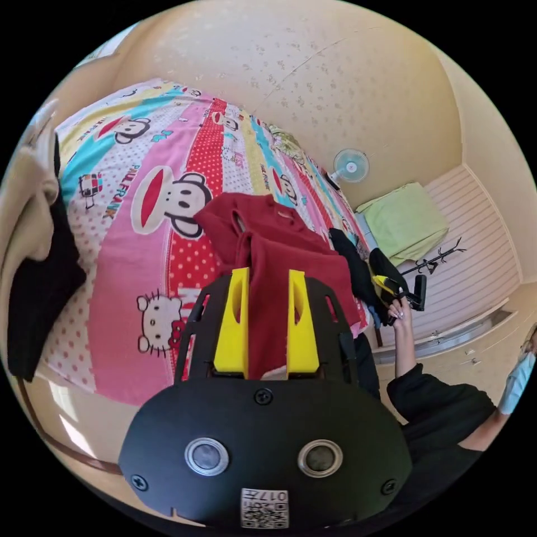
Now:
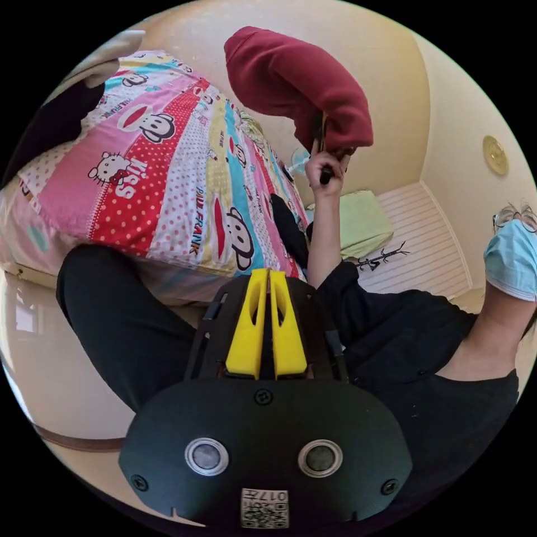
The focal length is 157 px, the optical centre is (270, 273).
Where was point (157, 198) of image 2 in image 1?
hidden
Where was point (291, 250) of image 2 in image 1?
[359, 294]
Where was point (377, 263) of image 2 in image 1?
[435, 264]
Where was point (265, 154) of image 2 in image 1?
[308, 169]
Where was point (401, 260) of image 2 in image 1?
[457, 258]
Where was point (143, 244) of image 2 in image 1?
hidden
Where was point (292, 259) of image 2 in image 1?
[359, 303]
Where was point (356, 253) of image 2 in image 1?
[413, 255]
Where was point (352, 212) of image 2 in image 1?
[403, 210]
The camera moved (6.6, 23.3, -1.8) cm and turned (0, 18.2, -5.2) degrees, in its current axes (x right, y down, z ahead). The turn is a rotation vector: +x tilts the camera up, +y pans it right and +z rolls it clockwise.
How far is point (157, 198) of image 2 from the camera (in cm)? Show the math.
Same point in image 1: hidden, so can't triangulate
Estimated depth ~ 22.7 cm
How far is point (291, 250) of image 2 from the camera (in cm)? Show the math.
Same point in image 1: (359, 294)
Lens distortion: too large to triangulate
Estimated depth ~ 74.5 cm
